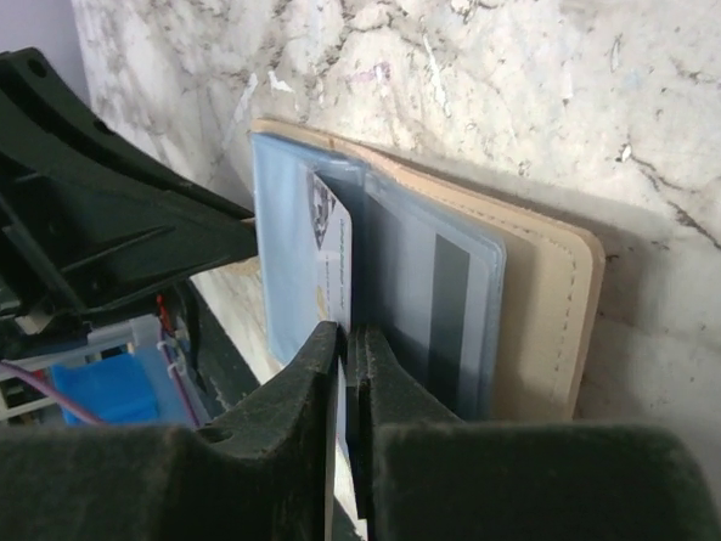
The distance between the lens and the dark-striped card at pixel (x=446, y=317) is 12.7 cm.
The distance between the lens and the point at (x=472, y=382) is 12.1 cm.
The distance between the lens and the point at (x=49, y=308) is 22.2 cm.
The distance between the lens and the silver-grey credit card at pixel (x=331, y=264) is 16.3 cm.
